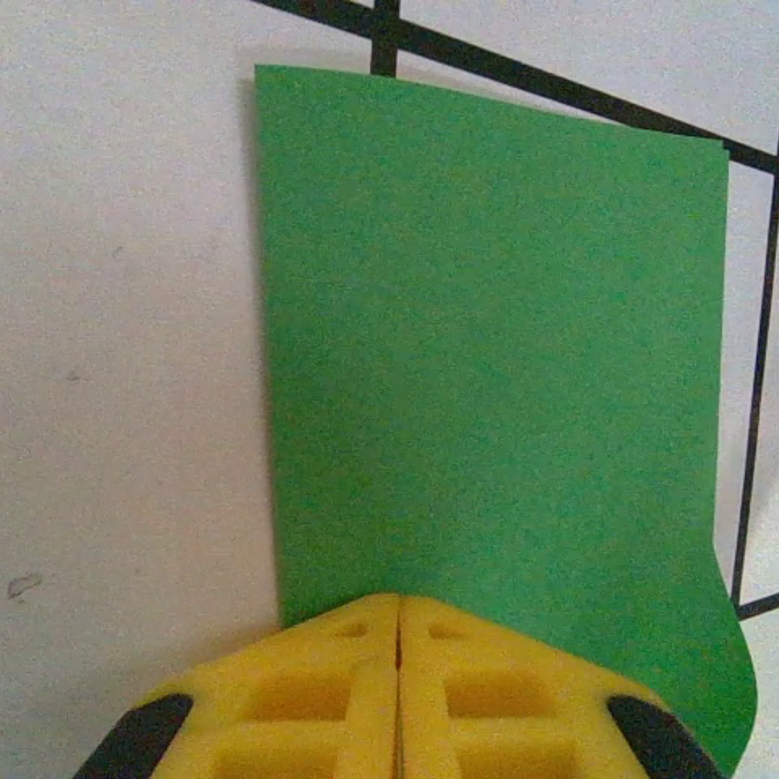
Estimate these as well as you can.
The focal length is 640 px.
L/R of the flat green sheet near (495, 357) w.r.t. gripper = right
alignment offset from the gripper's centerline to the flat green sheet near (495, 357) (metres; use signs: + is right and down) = (0.015, -0.033)
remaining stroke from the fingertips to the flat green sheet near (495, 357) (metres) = 0.023
